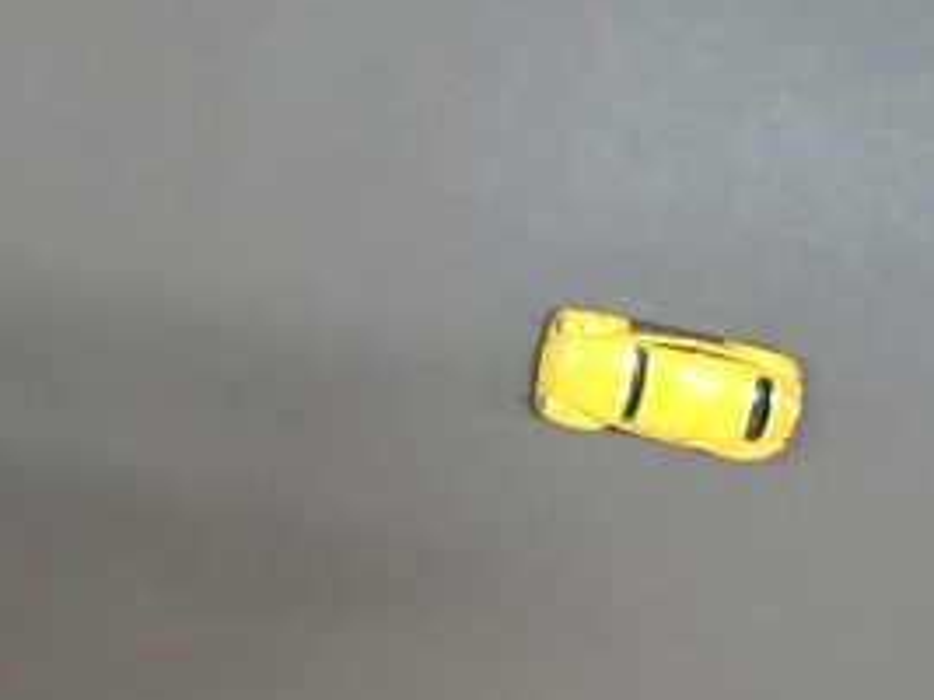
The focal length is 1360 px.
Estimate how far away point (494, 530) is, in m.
0.573
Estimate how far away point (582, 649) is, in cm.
57.8
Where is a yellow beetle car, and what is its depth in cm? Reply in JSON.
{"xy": [694, 390], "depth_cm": 51.9}
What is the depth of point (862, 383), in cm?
56.1
